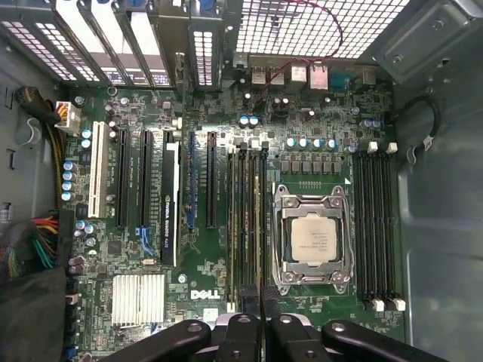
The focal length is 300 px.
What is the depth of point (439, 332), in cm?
24.5
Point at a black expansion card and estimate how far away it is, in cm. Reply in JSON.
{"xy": [170, 204], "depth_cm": 21.0}
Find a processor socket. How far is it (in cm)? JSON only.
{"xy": [313, 240], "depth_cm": 27.9}
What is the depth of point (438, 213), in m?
0.25
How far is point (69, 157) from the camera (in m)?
0.27
